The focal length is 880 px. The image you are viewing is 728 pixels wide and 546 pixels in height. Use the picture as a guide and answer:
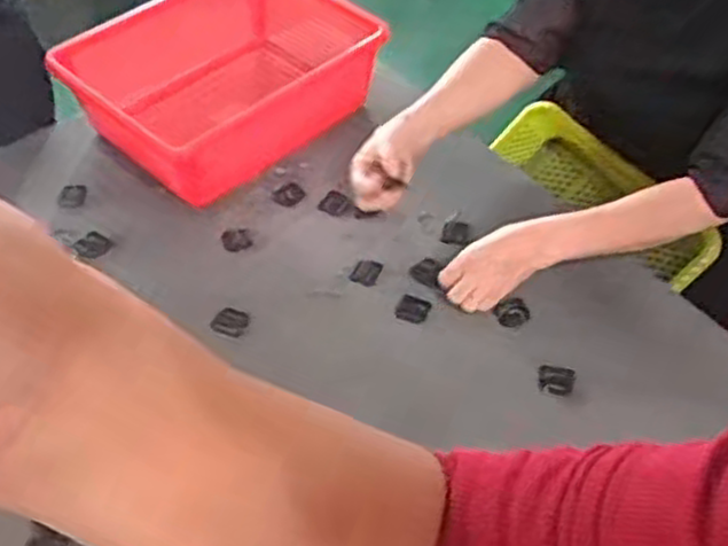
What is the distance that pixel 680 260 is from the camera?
1291mm

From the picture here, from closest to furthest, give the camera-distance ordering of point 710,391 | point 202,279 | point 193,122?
point 710,391, point 202,279, point 193,122

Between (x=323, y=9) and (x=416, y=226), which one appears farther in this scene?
(x=323, y=9)

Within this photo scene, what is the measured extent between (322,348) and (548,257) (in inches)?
11.87

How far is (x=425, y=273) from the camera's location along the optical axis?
110.9 centimetres

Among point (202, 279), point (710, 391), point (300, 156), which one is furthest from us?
point (300, 156)

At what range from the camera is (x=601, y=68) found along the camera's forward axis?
1.357 m

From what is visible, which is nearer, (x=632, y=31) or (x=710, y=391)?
(x=710, y=391)

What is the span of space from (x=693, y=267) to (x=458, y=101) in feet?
1.376

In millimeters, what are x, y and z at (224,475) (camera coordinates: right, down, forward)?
(-36, 52, 227)

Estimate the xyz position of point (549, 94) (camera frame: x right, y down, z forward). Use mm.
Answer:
(295, -284, 1398)

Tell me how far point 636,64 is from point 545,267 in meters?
0.431

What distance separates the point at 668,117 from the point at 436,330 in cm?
59.3

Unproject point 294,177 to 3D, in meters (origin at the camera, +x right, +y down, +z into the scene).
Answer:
(-0.100, -0.137, 1.261)

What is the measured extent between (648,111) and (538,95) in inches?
6.85

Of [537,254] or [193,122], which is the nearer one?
[537,254]

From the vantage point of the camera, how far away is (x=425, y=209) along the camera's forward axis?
1.205m

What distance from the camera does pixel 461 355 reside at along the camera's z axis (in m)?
1.068

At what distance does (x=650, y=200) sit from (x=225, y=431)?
0.948 m

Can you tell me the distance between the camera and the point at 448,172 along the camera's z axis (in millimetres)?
1247

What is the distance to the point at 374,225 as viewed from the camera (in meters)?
1.180

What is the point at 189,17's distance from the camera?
1559 mm

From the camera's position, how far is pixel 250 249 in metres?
1.159
